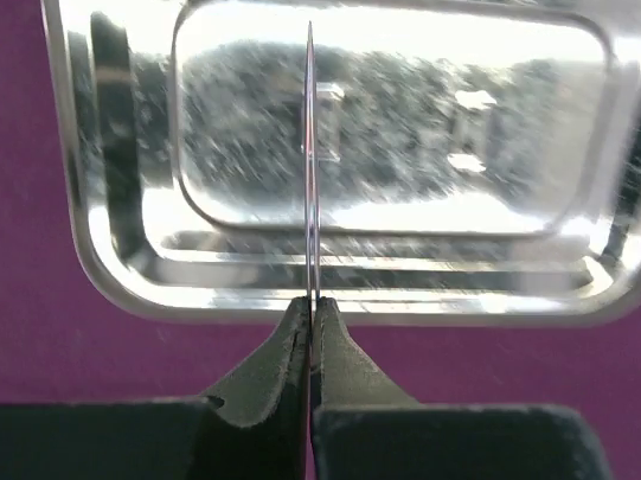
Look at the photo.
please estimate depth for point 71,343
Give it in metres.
The camera is 0.208 m from point 71,343.

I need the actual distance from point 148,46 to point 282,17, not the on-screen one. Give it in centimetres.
Just about 4.8 cm.

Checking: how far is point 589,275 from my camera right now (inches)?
It's 7.9 in away.

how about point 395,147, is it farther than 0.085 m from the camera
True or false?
True

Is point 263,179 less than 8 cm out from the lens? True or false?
False

